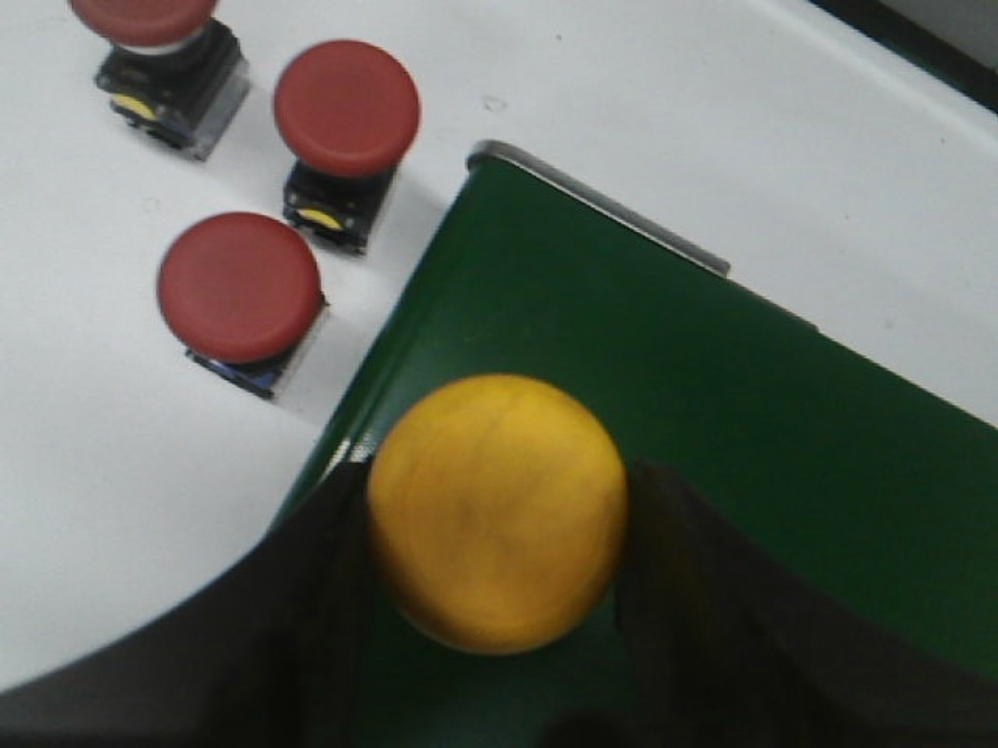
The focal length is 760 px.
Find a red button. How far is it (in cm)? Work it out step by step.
Pixel: (345, 100)
Edges: (275, 109), (418, 109)
Size in the image = 418 − 275 = 143 px
Actual size ≈ 3.7 cm
Depth = focal length × actual size ÷ size in the image = 760 × 3.7 ÷ 143 = 19.7 cm
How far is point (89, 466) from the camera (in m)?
0.241
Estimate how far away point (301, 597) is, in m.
0.083
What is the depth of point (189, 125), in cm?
23.9
